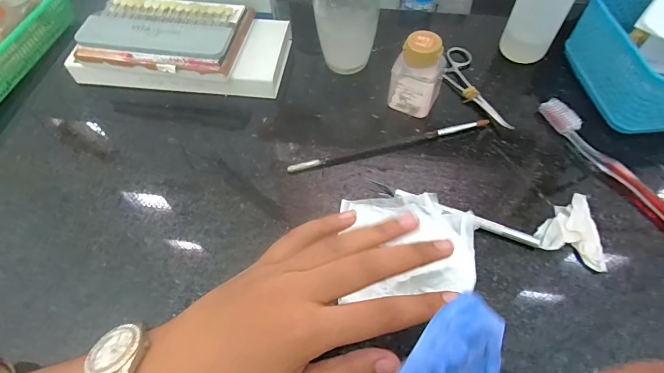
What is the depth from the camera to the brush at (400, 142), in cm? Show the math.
Edges: (287, 172), (489, 122)
Actual size across the view ≈ 19.2 cm
Size in the image = √((489 - 287)² + (172 - 122)²) = 208 px
Focal length ≈ 380 px
Depth = focal length × actual size / size in the image = 380 × 19.2 / 208 = 35.1 cm
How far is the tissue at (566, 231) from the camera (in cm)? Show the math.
Edges: (585, 195), (585, 265)
Actual size across the view ≈ 5.5 cm
Size in the image = 265 - 195 = 70 px
Depth = focal length × actual size / size in the image = 380 × 5.5 / 70 = 29.9 cm
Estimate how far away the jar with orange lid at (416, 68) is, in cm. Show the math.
Edges: (427, 30), (407, 114)
Actual size across the view ≈ 7.9 cm
Size in the image = √((427 - 407)² + (114 - 30)²) = 86 px
Depth = focal length × actual size / size in the image = 380 × 7.9 / 86 = 34.9 cm
